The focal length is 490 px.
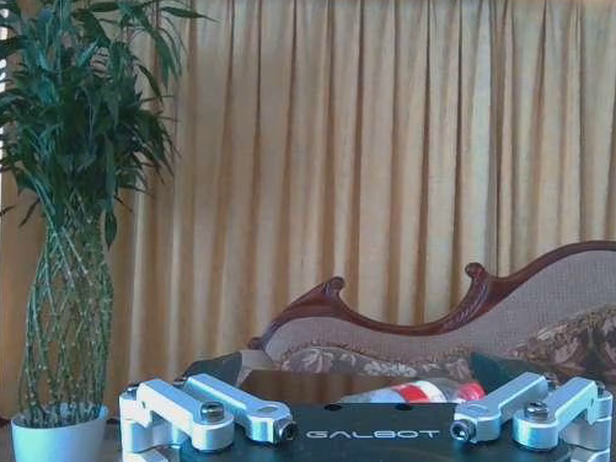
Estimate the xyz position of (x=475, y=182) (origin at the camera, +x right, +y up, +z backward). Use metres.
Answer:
(0.823, 0.239, -2.346)

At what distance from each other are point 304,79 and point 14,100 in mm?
1296

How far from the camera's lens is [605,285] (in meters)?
1.76

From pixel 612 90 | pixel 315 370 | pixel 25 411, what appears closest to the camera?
pixel 315 370

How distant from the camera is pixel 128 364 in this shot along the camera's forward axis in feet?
8.09

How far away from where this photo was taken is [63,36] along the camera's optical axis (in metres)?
1.85

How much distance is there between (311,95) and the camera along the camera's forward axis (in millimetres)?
2480

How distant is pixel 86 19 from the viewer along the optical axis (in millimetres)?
1947

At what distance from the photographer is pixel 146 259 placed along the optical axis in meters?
2.49

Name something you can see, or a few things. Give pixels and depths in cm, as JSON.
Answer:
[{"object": "bottle", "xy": [422, 391], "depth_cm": 48.3}]

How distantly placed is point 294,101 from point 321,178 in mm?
419

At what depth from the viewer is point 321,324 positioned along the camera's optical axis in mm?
1850

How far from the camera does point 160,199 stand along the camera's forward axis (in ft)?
8.26

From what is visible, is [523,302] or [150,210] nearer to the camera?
[523,302]

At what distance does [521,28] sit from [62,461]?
2782 millimetres

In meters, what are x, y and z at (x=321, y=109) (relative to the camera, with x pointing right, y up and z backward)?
(0.071, 0.612, -2.472)

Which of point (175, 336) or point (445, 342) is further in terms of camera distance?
point (175, 336)

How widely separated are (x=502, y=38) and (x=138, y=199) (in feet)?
6.61
